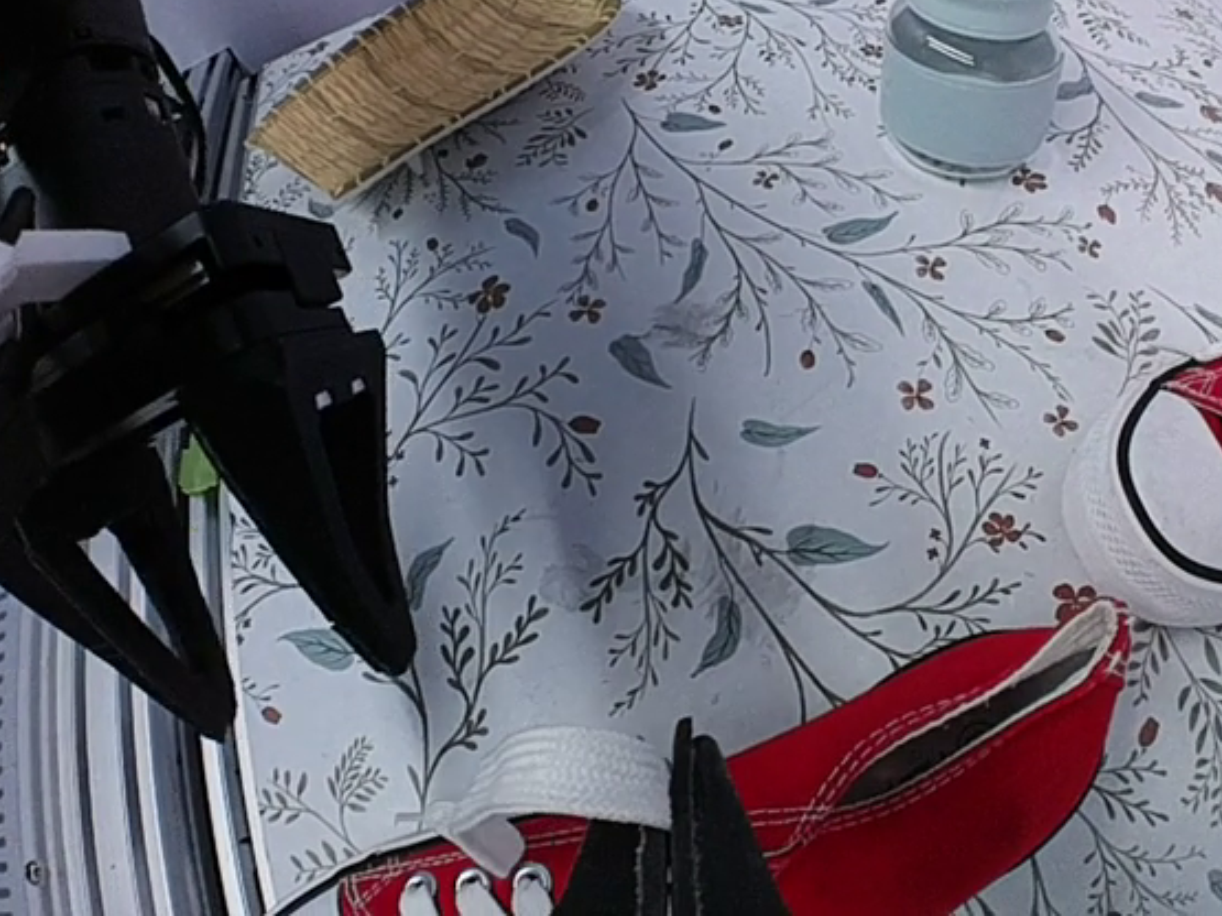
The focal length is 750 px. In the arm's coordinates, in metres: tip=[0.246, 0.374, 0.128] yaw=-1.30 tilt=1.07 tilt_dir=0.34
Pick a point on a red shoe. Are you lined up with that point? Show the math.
Red shoe: pixel (967, 756)
Spot straight below the gripper: (729, 808)
Gap right in the image ≈ 0.058 m
Gap up in the image ≈ 0.004 m
Image right, in the arm's axes = (cos(yaw), sin(yaw)) = (cos(-1.30), sin(-1.30)) = (0.267, -0.964)
Image up, in the arm's axes = (-sin(yaw), cos(yaw)) = (0.964, 0.267)
Move = gap right * image right + gap up * image up = 0.058 * (0.267, -0.964) + 0.004 * (0.964, 0.267) = (0.019, -0.055) m
New position = tip + move = (0.246, 0.374) + (0.019, -0.055) = (0.265, 0.319) m
Distance to move = sqrt(0.019^2 + (-0.055)^2) = 0.058 m
Lined up (within 0.02 m)? 0.058 >= 0.02, so no
